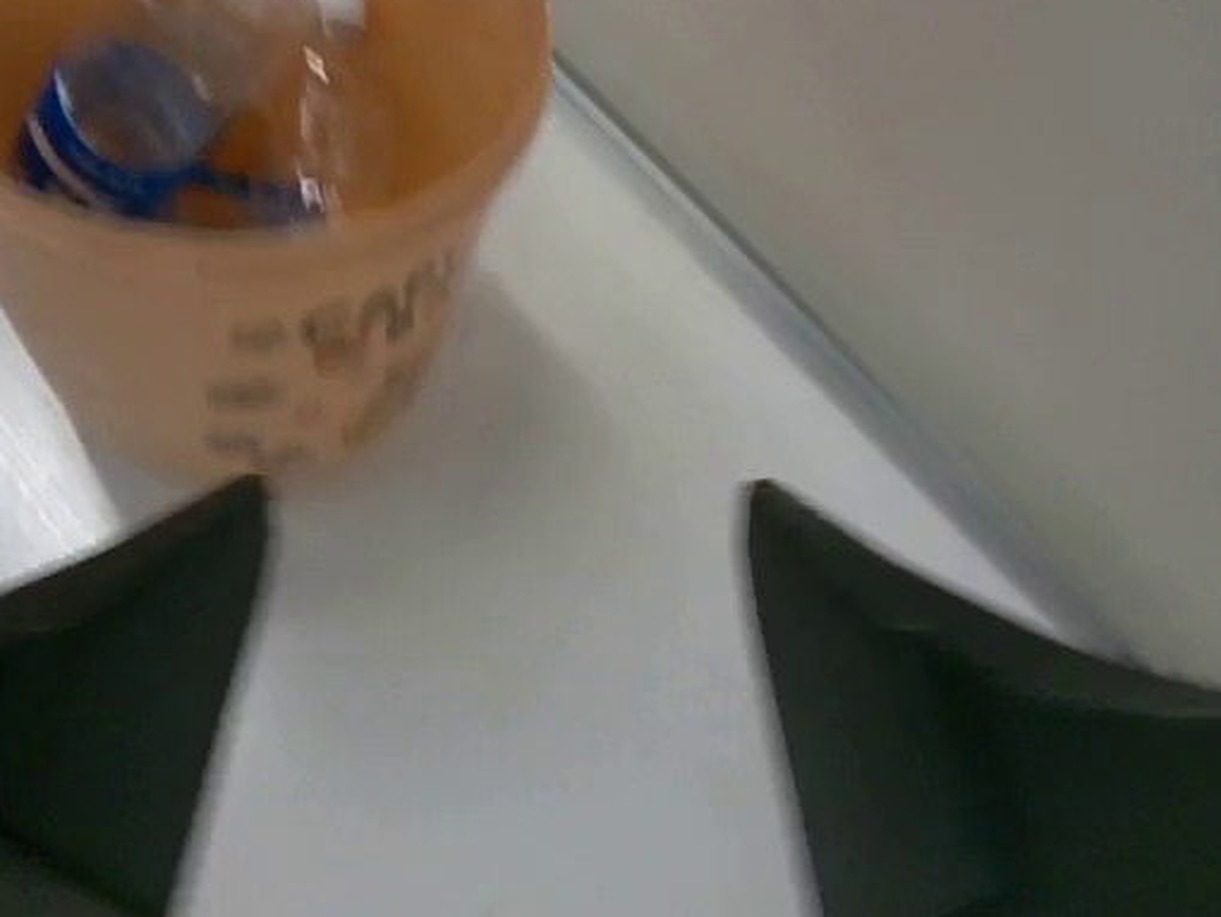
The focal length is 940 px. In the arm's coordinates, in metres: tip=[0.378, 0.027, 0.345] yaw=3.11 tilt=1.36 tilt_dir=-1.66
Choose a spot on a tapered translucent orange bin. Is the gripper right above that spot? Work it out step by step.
Tapered translucent orange bin: pixel (207, 350)
Going straight down, the gripper lands at: (344, 743)
Gap right in the picture ≈ -0.072 m
Gap up in the picture ≈ 0.113 m
Picture right, in the arm's axes = (cos(yaw), sin(yaw)) = (cos(3.11), sin(3.11)) = (-1.000, 0.032)
Picture up, in the arm's axes = (-sin(yaw), cos(yaw)) = (-0.032, -1.000)
Move = gap right · picture right + gap up · picture up = -0.072 · (-1.000, 0.032) + 0.113 · (-0.032, -1.000) = (0.068, -0.115) m
Target = tip + move = (0.378, 0.027) + (0.068, -0.115) = (0.446, -0.088) m
Distance to move = √(0.068² + (-0.115)²) = 0.134 m
Lined up (within 0.02 m)? 0.134 ≥ 0.02, so no
